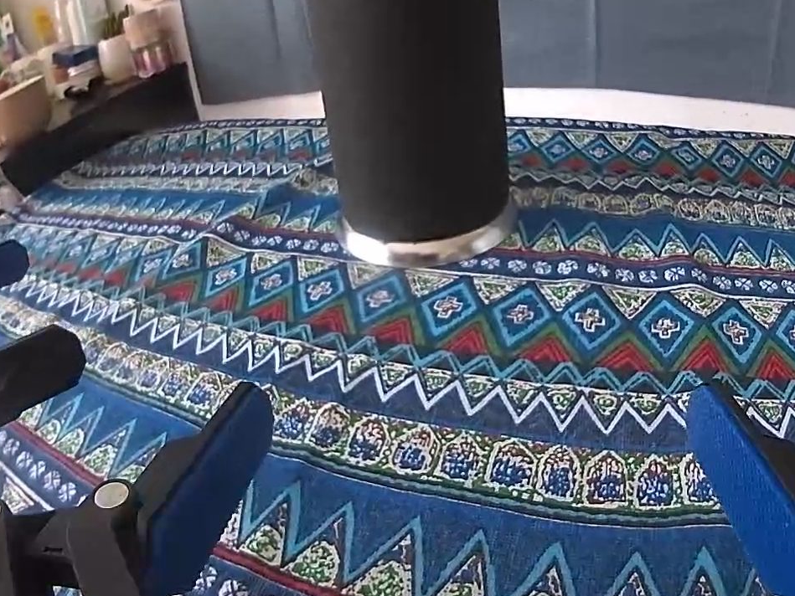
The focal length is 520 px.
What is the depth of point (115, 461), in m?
0.176
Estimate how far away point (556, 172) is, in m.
0.391
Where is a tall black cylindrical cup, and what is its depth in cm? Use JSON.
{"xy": [406, 45], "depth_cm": 24.0}
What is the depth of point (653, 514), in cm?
15.6
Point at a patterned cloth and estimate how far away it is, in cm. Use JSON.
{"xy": [481, 543], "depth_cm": 15.3}
